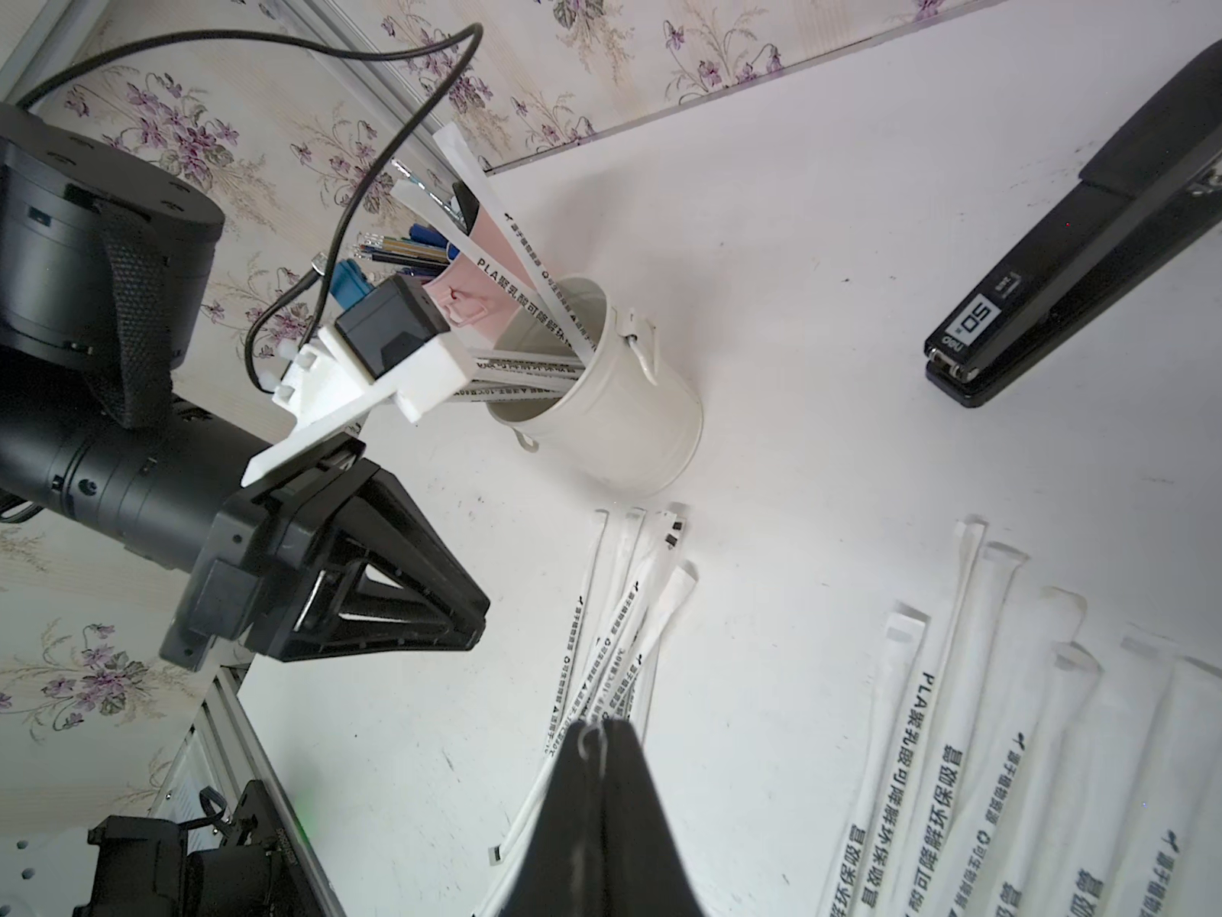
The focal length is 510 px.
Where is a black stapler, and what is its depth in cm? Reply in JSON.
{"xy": [1188, 157], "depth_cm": 19.6}
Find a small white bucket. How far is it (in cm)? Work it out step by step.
Pixel: (622, 425)
Endpoints: (571, 463), (649, 325)
Size in pixels = √((649 - 571)² + (463 - 325)²) = 159 px
Actual size ≈ 8.7 cm
Distance = focal length · actual size / size in pixels = 510 · 8.7 / 159 = 27.9 cm
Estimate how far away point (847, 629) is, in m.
0.26
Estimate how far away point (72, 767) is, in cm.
58.2
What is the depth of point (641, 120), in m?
0.57
